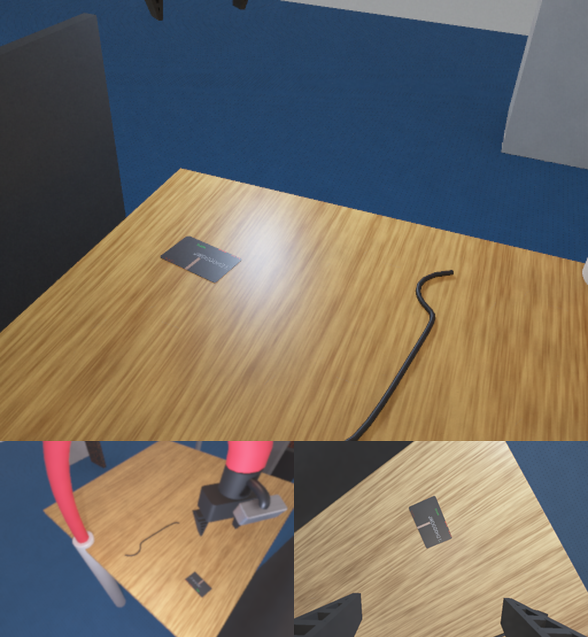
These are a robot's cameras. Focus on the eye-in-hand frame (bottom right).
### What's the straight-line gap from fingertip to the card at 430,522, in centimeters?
About 29.5 cm.

